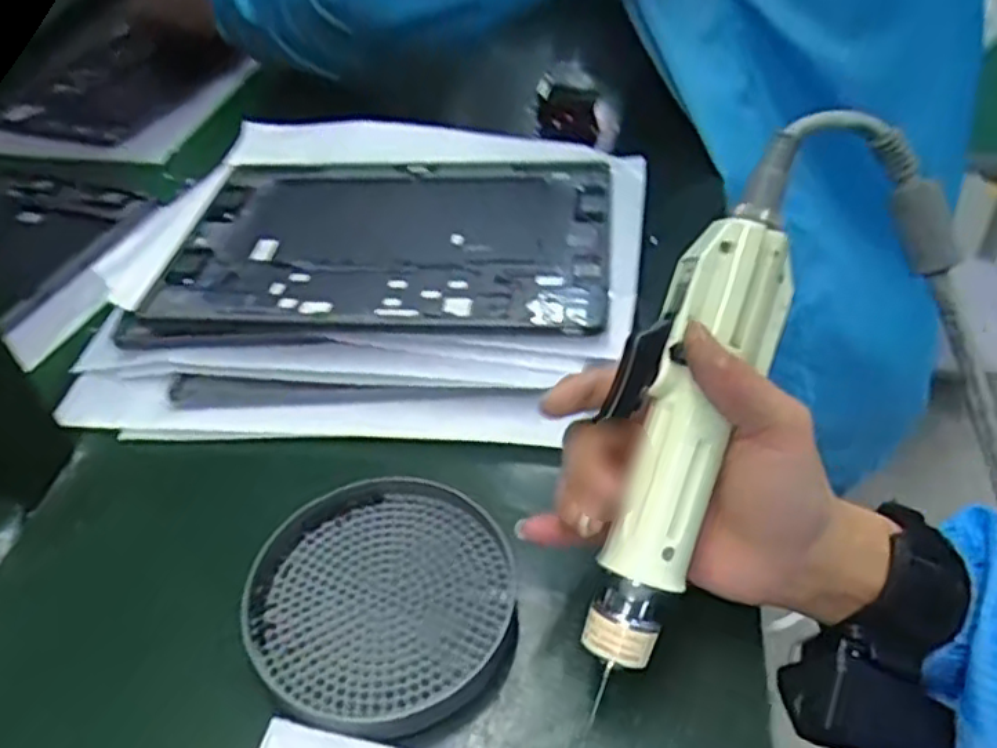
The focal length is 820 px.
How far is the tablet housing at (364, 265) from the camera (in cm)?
48.5
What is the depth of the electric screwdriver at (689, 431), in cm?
31.4
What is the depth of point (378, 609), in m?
0.35
